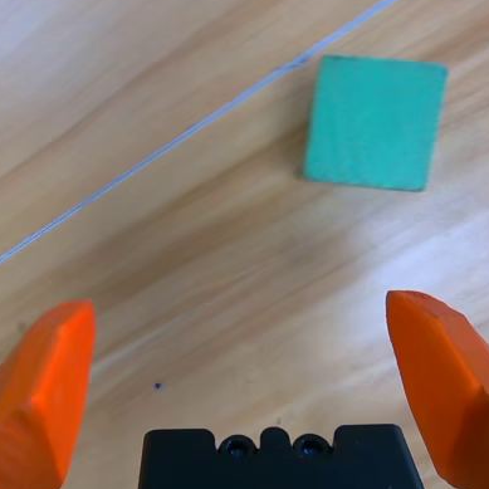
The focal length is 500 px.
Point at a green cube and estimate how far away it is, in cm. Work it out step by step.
Location: (376, 122)
Opposite edges: (309, 114), (437, 129)
Apparent span = sqrt((437 - 309)^2 + (129 - 114)^2) = 129 px
True span: about 4.1 cm
Distance = focal length * true span / apparent span = 500 * 4.1 / 129 = 15.9 cm
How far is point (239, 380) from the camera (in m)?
0.228
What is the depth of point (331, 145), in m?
0.164
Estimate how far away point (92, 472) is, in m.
0.249
